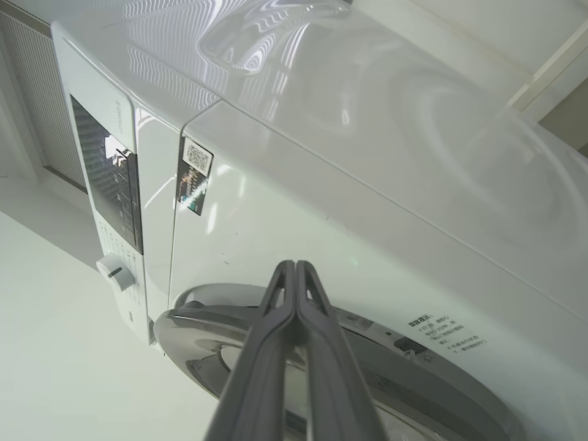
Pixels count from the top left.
**Camera-to-spot at (436, 312) range?**
19.6 cm

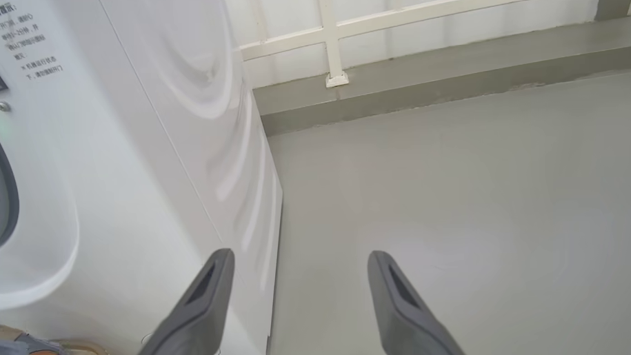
**Camera-to-spot at (245, 245) range?**
47.4 cm

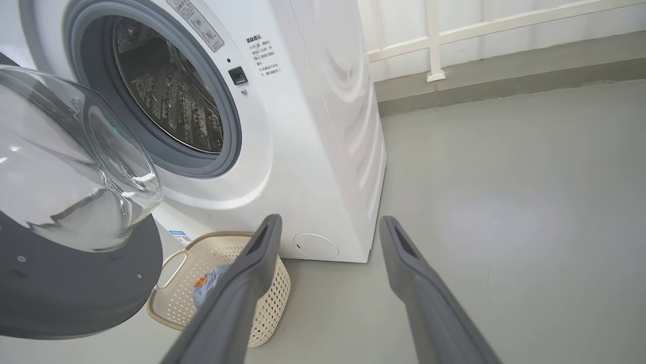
**Camera-to-spot at (241, 38) range?**
29.6 cm

